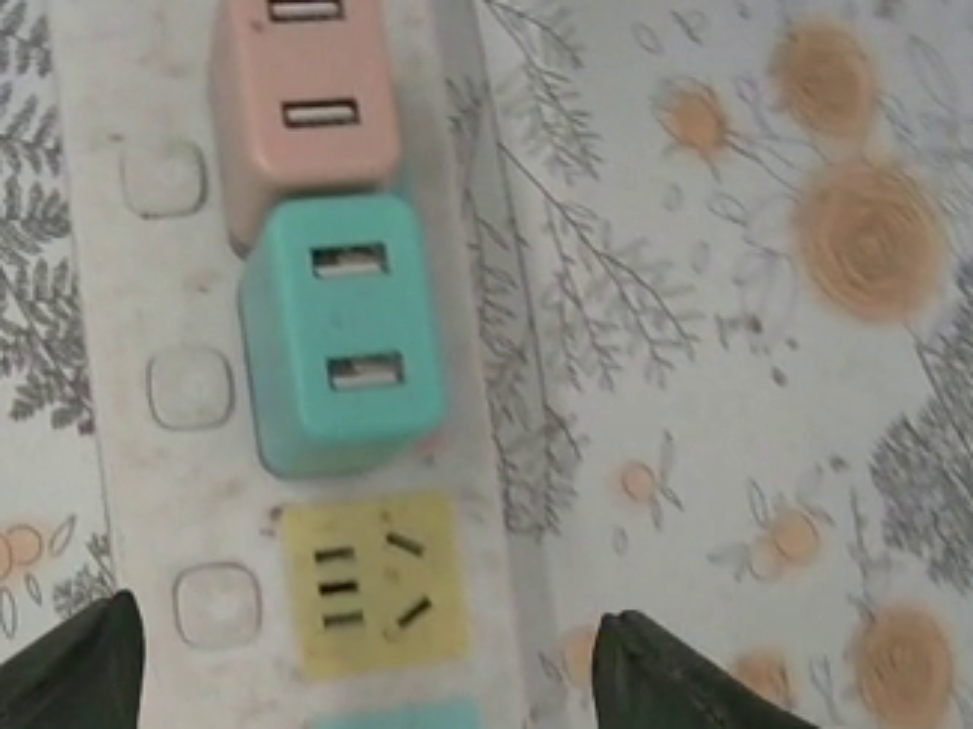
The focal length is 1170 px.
If the image is revealed gradually from the bottom up, which of the teal plug at column 346, row 370 or the pink plug at column 302, row 87 appears first?
The teal plug.
A puck slides from the pink plug at column 302, row 87 horizontally toward the left border of the image. Will it go over the image's central vertical line?
No.
